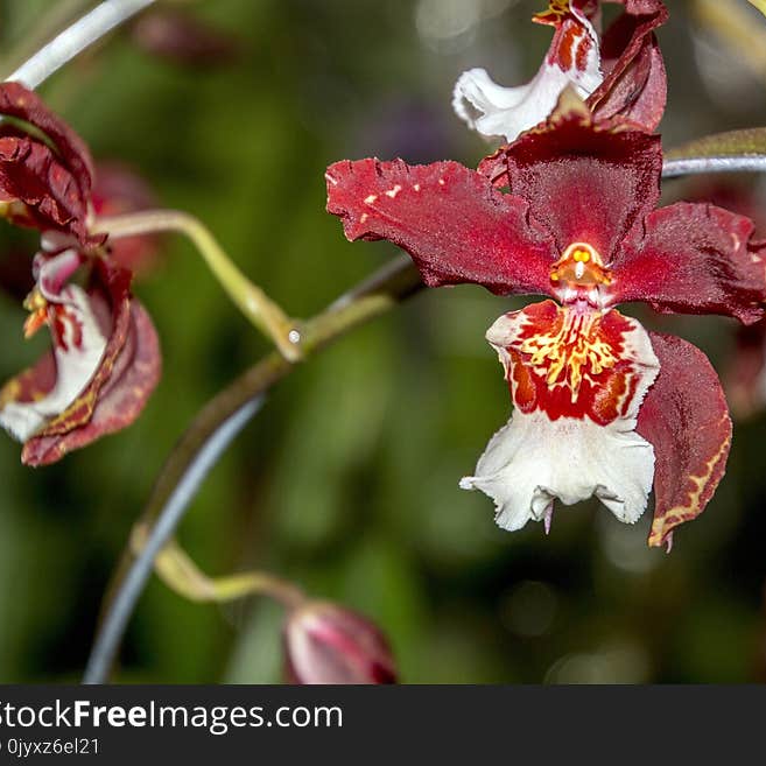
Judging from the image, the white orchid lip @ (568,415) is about three centimetres long.
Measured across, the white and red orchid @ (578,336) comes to five centimetres.
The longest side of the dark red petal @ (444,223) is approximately three centimetres.
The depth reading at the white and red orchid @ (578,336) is twenty-six centimetres.
